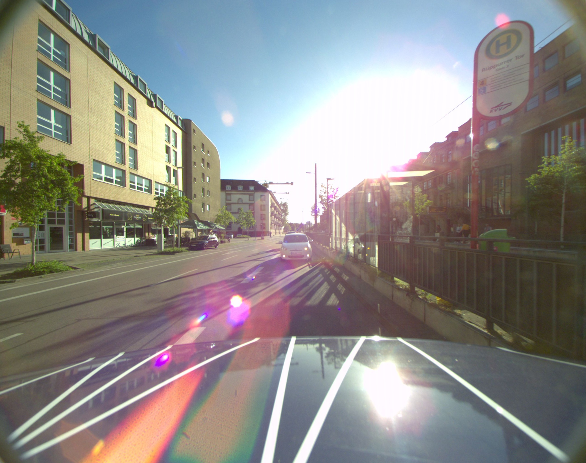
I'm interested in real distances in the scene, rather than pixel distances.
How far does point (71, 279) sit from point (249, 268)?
294 inches

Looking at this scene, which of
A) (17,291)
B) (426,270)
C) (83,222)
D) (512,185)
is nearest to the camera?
(426,270)

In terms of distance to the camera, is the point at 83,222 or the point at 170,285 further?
the point at 83,222

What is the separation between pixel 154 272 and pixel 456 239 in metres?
22.2

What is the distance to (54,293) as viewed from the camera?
6.58 metres

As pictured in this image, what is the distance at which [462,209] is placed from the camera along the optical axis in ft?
96.0

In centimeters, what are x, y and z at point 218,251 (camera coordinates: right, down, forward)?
(-762, 177, 2081)

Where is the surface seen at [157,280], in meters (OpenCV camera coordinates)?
(-5.31, 1.82, 7.96)

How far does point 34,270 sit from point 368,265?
13749 mm

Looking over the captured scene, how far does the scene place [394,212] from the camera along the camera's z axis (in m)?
56.6

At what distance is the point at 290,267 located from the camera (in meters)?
9.90

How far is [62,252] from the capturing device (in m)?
16.3

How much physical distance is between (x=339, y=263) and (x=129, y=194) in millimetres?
23768

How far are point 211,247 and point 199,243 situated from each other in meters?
3.95

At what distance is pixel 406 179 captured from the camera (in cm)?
621

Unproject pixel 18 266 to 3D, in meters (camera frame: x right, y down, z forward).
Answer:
(-14.72, 1.77, 10.97)

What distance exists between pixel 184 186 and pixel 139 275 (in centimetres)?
2688

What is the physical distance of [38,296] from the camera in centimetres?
635

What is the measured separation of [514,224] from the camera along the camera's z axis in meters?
25.3

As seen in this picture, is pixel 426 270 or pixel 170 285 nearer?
pixel 426 270

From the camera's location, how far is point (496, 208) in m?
29.1

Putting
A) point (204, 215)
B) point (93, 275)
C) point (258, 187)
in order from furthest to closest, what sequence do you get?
point (258, 187), point (204, 215), point (93, 275)

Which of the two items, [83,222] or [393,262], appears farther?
[83,222]
